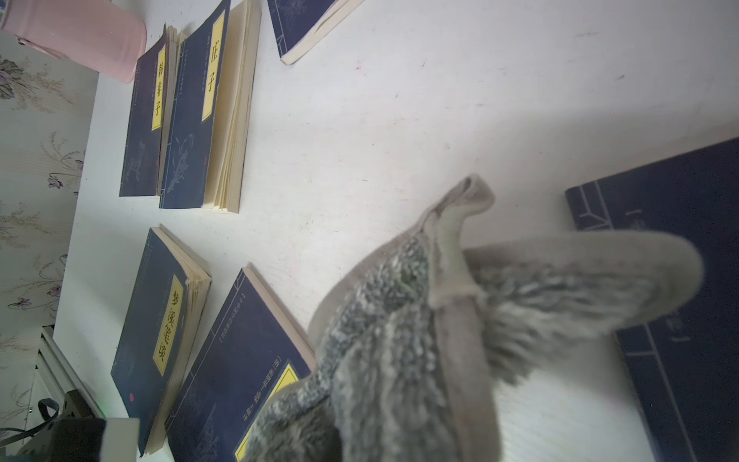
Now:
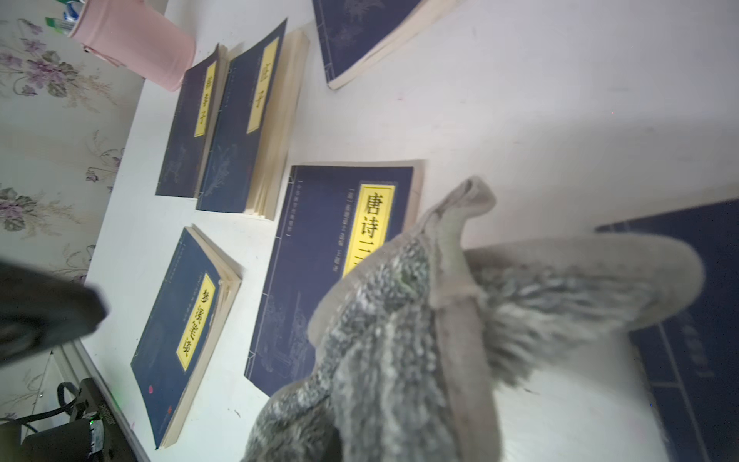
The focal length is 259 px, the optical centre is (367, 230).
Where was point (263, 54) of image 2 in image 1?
[211, 31]
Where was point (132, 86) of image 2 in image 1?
[87, 81]
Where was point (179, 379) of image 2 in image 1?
[157, 384]
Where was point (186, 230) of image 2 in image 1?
[152, 231]
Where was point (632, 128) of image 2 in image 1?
[602, 78]
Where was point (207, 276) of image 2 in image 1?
[175, 277]
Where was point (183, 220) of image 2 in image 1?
[149, 220]
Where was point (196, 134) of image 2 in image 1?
[153, 127]
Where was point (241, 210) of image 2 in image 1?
[200, 204]
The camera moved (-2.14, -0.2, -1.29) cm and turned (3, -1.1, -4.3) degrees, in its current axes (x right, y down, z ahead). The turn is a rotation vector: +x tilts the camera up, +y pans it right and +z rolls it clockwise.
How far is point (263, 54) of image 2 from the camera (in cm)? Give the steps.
In image 1: (211, 31)
Lens distortion: small, but non-square pixels can throw off triangulation
Depth ≈ 28.3 cm
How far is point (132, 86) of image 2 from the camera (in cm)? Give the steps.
In image 1: (87, 81)
Lens distortion: small, but non-square pixels can throw off triangulation
Depth ≈ 53.3 cm
